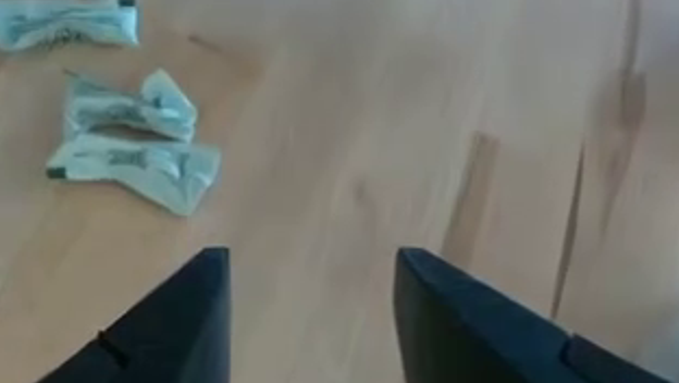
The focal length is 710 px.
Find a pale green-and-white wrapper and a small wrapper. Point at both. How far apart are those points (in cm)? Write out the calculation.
Pale green-and-white wrapper: at (27, 25), depth ≈ 26.8 cm
Small wrapper: at (103, 107), depth ≈ 25.2 cm
Gap in the image plane ≈ 4.6 cm
Depth gap = 26.8 − 25.2 = 1.6 cm
Straight-line distance = √(gap in the image plane² + depth gap²) = √(4.6² + 1.6²) = 4.9 cm
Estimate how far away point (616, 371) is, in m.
0.07
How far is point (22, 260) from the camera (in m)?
0.23
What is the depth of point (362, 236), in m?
0.26
